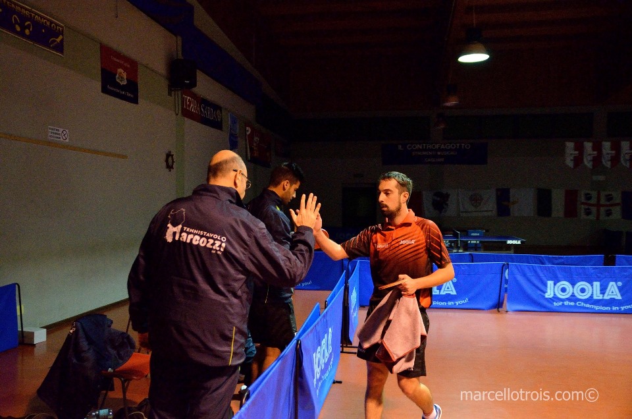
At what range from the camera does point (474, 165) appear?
1803 centimetres

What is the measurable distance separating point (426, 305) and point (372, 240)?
549 mm

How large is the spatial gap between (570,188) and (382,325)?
1722 cm

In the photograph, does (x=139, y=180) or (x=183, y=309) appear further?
(x=139, y=180)

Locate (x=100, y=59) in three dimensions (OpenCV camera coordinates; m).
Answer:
(-3.26, -2.26, 7.12)

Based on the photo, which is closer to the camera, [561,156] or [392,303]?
[392,303]

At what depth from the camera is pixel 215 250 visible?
1.97 metres

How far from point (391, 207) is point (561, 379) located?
3.02m

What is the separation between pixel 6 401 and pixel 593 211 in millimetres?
18662

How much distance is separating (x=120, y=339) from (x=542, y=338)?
5148mm

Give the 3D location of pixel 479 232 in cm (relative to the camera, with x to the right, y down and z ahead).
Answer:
(466, 67, 1344)

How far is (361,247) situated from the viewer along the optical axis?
3.30 m

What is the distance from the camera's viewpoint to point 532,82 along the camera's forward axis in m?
16.6

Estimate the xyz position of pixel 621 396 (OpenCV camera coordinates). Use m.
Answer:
(2.74, 1.68, 4.23)

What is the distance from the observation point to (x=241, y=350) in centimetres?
208

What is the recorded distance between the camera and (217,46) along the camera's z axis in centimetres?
1073

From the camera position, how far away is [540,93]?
654 inches

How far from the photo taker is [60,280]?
6.54m

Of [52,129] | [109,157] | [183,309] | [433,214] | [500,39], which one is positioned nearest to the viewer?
[183,309]

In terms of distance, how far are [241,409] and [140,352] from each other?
3261mm

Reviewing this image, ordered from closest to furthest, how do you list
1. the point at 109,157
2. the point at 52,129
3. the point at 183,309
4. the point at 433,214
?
the point at 183,309 → the point at 52,129 → the point at 109,157 → the point at 433,214

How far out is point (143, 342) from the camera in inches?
90.7

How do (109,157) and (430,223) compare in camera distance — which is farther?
(109,157)
